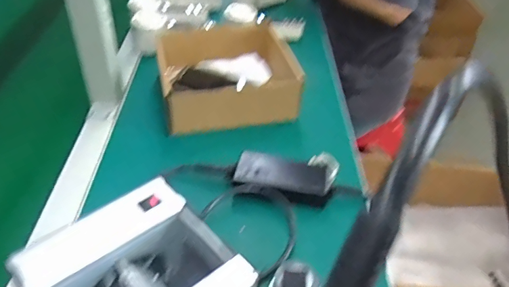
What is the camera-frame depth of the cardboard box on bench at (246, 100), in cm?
71.5
